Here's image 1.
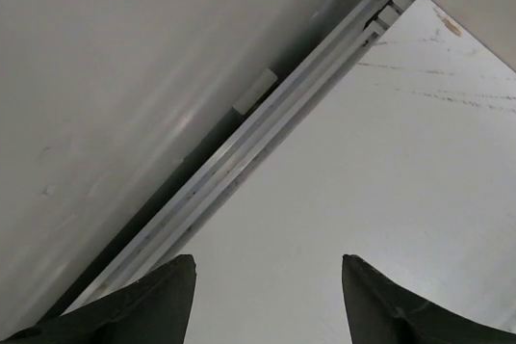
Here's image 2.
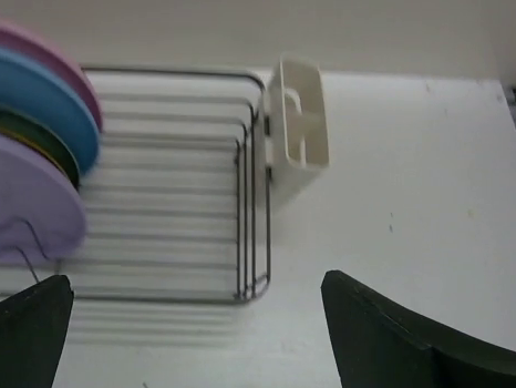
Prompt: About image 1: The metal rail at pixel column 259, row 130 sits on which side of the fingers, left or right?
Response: Left, judging by the image.

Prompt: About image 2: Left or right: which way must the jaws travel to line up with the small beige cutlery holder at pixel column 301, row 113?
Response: Should be right.

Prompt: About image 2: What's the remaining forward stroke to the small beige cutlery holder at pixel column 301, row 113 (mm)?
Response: That'd be 278 mm.

